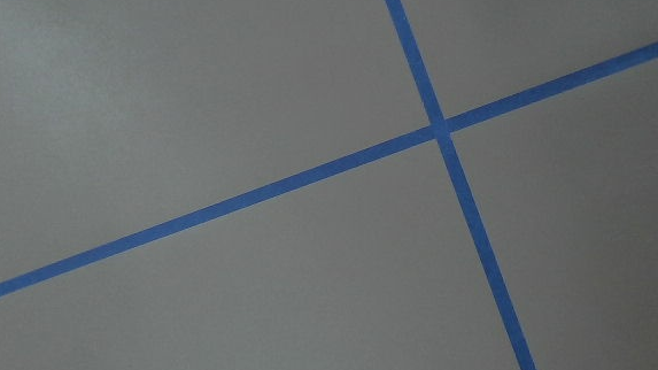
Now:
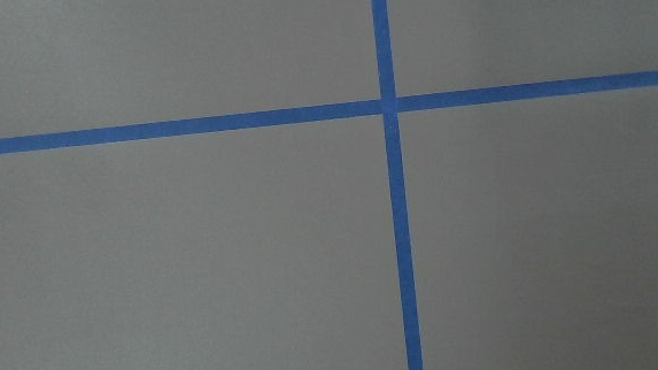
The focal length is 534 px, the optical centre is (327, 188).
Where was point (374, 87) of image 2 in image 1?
[422, 116]
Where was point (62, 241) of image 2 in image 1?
[180, 319]
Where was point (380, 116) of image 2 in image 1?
[434, 141]
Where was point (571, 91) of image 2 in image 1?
[615, 69]
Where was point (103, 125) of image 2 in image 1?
[192, 210]
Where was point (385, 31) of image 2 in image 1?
[419, 62]
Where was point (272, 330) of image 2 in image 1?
[382, 361]
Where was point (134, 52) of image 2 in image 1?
[203, 140]
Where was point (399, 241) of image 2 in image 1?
[481, 253]
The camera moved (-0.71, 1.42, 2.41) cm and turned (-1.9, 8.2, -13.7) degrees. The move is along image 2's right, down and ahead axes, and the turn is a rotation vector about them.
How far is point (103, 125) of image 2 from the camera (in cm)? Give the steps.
Same point in image 1: (192, 210)
Lens distortion: small
Without the rotation = (192, 210) rotated by (1.9, -8.2, 13.7) degrees = (108, 149)
Disparity in y = 149 - 125 = 24 px
Pixels from centre = 149 - 188 = -39 px
Depth = (focal length * move down - pixels from centre * move ahead) / disparity = (534 * 1.42 - (-39) * 2.41) / 24 = (758.28 - (-93.99)) / 24 = 852.27 / 24 = 35.5 cm
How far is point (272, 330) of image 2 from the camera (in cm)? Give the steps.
Same point in image 1: (382, 361)
Lens distortion: small
Without the rotation = (382, 361) rotated by (1.9, -8.2, 13.7) degrees = (266, 341)
Disparity in y = 341 - 330 = 11 px
Pixels from centre = 341 - 188 = 153 px
Depth = (focal length * move down - pixels from centre * move ahead) / disparity = (534 * 1.42 - 153 * 2.41) / 11 = (758.28 - 368.73) / 11 = 389.55 / 11 = 35.4 cm
